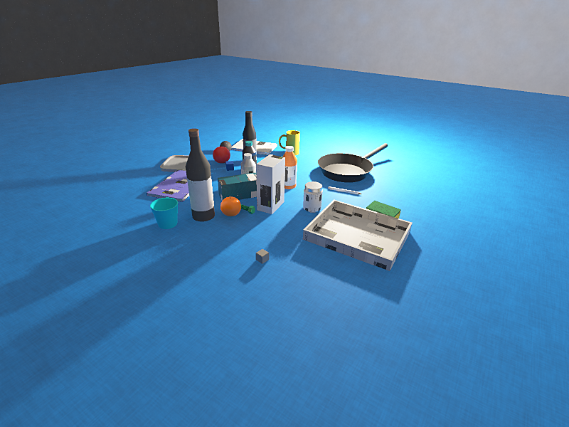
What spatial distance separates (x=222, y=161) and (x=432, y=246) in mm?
936

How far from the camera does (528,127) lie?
7.036 ft

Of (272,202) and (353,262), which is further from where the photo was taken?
(272,202)

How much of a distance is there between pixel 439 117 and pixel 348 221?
62.07 inches

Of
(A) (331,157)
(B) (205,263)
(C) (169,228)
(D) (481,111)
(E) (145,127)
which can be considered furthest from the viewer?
(D) (481,111)

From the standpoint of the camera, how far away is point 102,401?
2.050 feet

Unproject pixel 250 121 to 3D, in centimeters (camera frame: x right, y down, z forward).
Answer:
(-14.6, -39.7, 147.0)

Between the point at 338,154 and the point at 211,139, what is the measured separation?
705mm

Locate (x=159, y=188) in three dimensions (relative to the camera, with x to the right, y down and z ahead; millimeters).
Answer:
(-479, -94, 1309)

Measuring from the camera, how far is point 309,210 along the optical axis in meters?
1.20

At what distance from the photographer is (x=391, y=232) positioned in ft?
3.64

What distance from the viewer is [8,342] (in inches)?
28.59

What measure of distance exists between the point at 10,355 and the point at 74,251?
34.7cm

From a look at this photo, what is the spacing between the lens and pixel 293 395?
64.2 centimetres

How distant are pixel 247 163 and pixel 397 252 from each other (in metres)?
0.65

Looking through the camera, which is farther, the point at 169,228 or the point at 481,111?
the point at 481,111

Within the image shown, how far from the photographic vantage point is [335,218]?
1175 millimetres

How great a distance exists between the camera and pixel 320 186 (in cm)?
117.4

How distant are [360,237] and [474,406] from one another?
542 mm

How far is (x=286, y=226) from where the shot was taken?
112.9cm

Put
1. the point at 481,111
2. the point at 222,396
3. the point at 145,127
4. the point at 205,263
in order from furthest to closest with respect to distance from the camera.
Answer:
the point at 481,111, the point at 145,127, the point at 205,263, the point at 222,396

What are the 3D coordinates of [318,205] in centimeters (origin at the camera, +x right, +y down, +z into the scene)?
(11.8, -2.9, 119.4)

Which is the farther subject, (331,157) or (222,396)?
(331,157)
